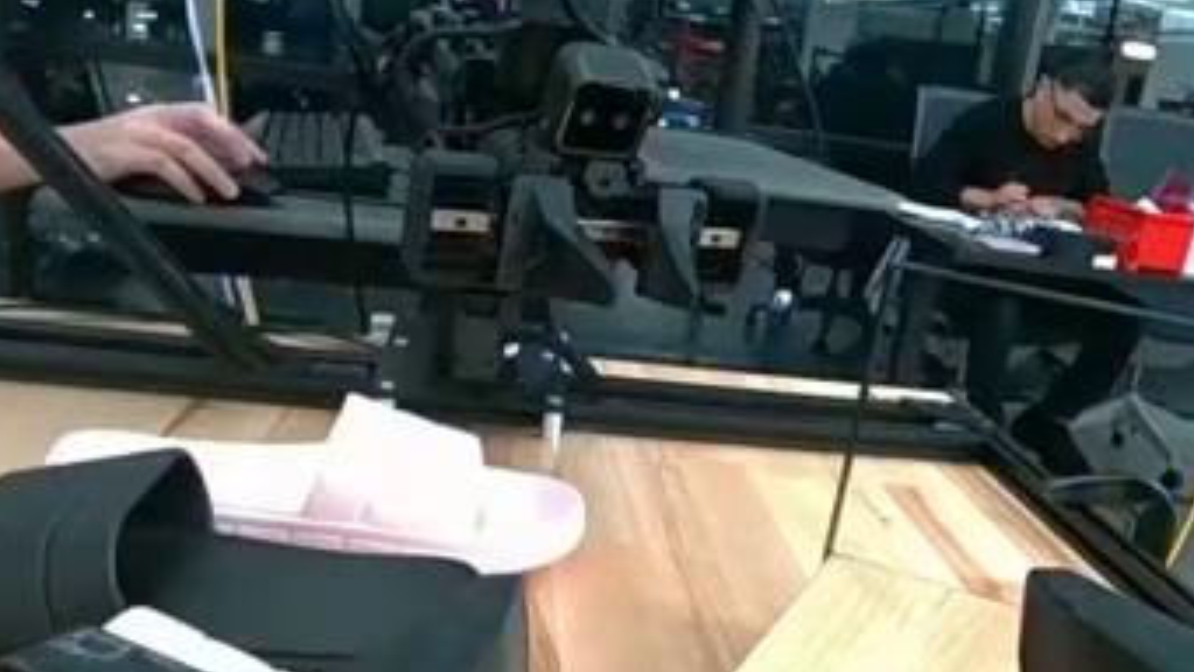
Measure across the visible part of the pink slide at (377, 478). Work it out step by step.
Physical span ~ 28.2 cm
Endpoints: (67, 434), (584, 508)
Span in pixels = sqrt((584 - 67)**2 + (508 - 434)**2) = 522 px
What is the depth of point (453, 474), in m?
0.53
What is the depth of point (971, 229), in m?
2.73
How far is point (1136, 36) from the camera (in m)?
4.12
